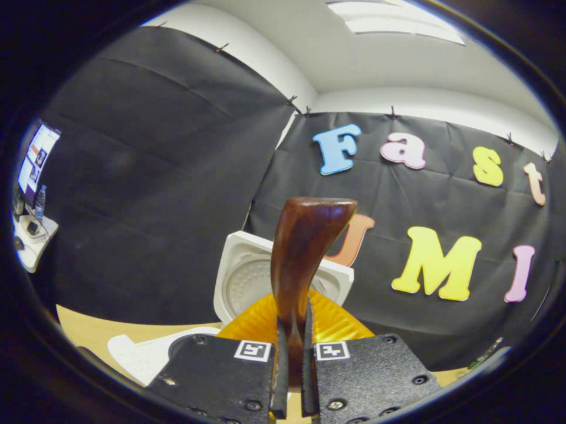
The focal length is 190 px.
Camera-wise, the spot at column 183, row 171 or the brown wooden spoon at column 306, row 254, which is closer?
The brown wooden spoon at column 306, row 254 sits closer.
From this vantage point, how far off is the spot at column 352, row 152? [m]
0.855 metres.
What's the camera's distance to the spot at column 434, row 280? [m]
Around 0.491 metres.
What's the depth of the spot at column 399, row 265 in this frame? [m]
Around 0.587 metres.
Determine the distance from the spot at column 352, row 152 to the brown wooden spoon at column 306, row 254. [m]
Approximately 0.919 metres.
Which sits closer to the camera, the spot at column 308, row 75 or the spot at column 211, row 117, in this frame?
The spot at column 211, row 117, I think.
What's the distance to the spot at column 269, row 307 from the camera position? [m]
Roughly 0.110 metres from the viewpoint.
